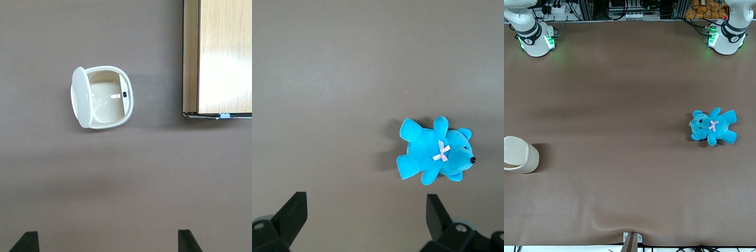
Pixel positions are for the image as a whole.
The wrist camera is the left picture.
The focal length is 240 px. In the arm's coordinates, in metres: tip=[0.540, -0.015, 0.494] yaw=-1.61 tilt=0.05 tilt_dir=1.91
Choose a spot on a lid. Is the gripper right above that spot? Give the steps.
Lid: pixel (80, 98)
Where the gripper would land: (130, 140)
Error right in the picture ≈ -0.095 m
Error up in the picture ≈ 0.105 m
Picture right, in the arm's axes = (cos(yaw), sin(yaw)) = (cos(-1.61), sin(-1.61)) = (-0.039, -0.999)
Picture up, in the arm's axes = (-sin(yaw), cos(yaw)) = (0.999, -0.039)
Move = error right × picture right + error up × picture up = -0.095 × (-0.039, -0.999) + 0.105 × (0.999, -0.039) = (0.109, 0.091) m
Target = tip + move = (0.540, -0.015) + (0.109, 0.091) = (0.649, 0.076) m
Distance to move = √(0.109² + 0.091²) = 0.142 m
Lined up (within 0.02 m)? 0.142 ≥ 0.02, so no
